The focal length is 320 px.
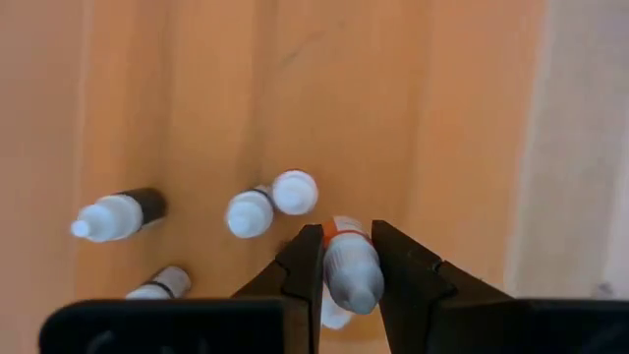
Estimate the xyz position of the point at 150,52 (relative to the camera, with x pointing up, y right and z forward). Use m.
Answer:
(0.059, -0.078, 0.148)

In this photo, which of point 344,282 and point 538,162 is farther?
point 538,162

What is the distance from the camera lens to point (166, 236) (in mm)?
152

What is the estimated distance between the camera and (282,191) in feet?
0.378

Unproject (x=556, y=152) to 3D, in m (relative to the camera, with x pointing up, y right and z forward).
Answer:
(0.013, 0.121, 0.158)

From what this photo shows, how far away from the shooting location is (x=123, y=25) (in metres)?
0.146

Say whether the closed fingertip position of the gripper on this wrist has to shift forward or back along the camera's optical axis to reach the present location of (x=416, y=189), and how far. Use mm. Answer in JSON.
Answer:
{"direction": "forward", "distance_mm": 47}

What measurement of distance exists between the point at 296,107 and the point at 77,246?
12.4 centimetres

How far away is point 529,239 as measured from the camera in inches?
6.30

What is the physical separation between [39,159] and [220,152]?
0.279 ft

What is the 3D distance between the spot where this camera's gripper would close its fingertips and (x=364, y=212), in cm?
4.8

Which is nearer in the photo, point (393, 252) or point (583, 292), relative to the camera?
point (393, 252)

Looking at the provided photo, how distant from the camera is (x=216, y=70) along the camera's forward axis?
149 mm

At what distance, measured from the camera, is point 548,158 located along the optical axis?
15.8 cm

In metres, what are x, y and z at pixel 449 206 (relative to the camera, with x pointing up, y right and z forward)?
(-0.014, 0.066, 0.157)

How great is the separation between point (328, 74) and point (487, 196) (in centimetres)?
10.0

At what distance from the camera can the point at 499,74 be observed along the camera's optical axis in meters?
0.155

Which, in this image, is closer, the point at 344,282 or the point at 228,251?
the point at 344,282

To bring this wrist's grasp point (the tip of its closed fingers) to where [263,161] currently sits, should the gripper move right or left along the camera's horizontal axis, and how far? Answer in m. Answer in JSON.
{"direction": "left", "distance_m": 0.036}

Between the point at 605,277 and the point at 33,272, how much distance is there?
11.26 inches

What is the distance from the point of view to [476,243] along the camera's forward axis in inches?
6.26

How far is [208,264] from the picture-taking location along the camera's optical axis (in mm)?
153

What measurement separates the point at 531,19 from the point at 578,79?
0.038m

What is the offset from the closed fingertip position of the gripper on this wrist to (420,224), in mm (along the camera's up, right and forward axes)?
(-4, 41, 48)
